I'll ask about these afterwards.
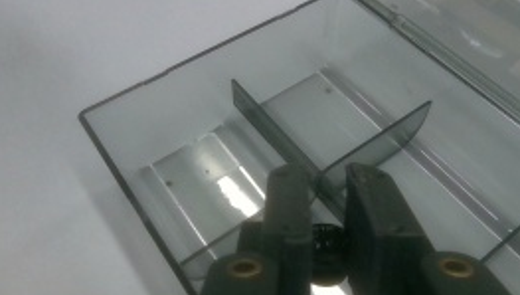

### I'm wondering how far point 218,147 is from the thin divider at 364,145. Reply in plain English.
The distance separating the thin divider at 364,145 and point 218,147 is roughly 69mm.

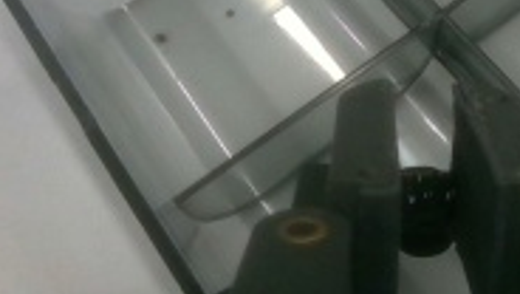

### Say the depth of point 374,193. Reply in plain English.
The distance from the camera to point 374,193 comes out to 71mm.

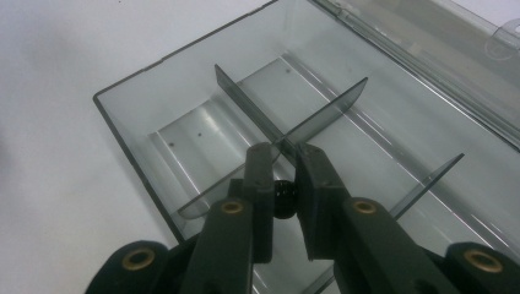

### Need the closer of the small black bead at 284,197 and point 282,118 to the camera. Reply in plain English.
From the camera's viewpoint, the closer of the small black bead at 284,197 and point 282,118 is the small black bead at 284,197.

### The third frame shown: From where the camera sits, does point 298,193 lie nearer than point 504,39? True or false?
true

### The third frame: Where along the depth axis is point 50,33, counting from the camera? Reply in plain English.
From where the picture was taken, point 50,33 is about 205mm away.

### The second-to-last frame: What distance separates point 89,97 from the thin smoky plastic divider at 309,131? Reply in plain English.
The distance of point 89,97 from the thin smoky plastic divider at 309,131 is about 67mm.

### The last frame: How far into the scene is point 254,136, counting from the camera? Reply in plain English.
Along the camera's viewing axis, point 254,136 is 158mm out.

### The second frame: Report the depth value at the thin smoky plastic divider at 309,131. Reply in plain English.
The scene depth at the thin smoky plastic divider at 309,131 is 105mm.

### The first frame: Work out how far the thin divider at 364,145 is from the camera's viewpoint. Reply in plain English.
The thin divider at 364,145 has a depth from the camera of 165mm.

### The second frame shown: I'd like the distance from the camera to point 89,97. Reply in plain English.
Point 89,97 has a depth from the camera of 151mm.

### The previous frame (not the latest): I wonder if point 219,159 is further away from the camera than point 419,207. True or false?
true

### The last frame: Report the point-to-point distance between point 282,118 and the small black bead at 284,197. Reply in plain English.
The distance from point 282,118 to the small black bead at 284,197 is 81mm.

